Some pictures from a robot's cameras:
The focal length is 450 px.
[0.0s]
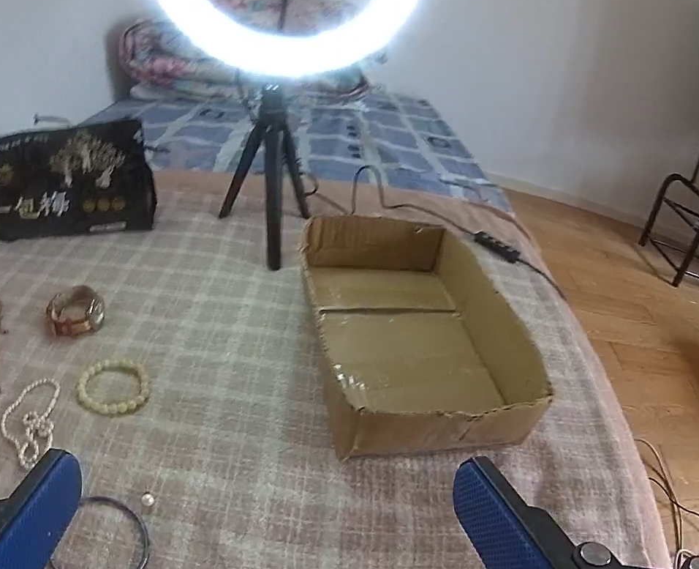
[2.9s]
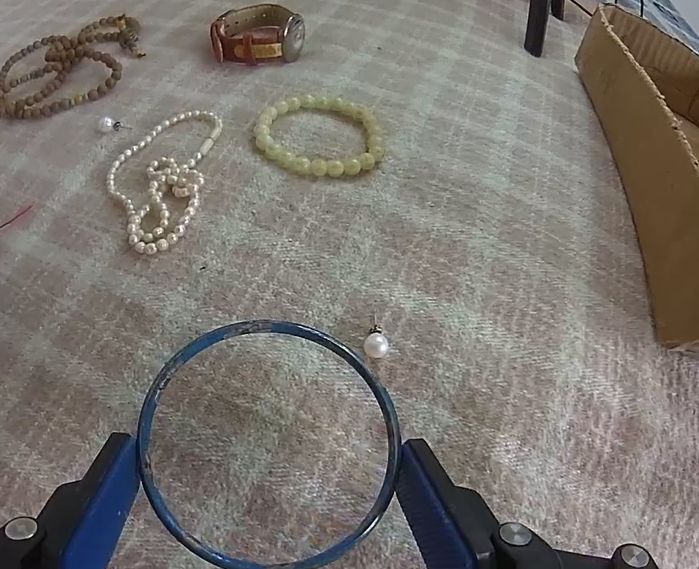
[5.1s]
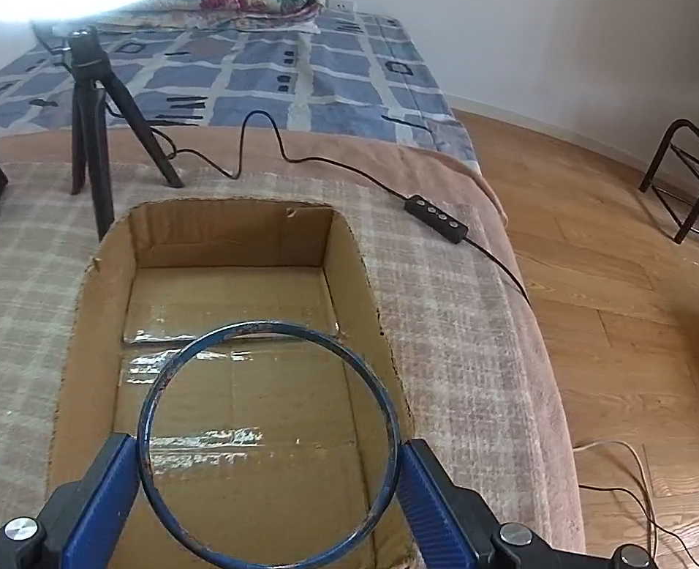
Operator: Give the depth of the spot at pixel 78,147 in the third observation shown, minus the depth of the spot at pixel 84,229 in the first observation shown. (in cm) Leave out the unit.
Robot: -13.0
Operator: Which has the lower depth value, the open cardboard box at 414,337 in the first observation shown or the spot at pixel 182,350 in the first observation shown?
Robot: spot at pixel 182,350 in the first observation shown
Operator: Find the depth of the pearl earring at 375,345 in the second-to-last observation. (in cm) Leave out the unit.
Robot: 15.2
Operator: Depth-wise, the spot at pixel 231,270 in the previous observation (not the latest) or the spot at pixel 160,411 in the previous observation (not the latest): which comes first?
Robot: spot at pixel 160,411 in the previous observation (not the latest)
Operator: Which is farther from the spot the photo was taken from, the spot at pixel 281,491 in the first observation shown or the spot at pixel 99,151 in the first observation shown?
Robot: spot at pixel 99,151 in the first observation shown
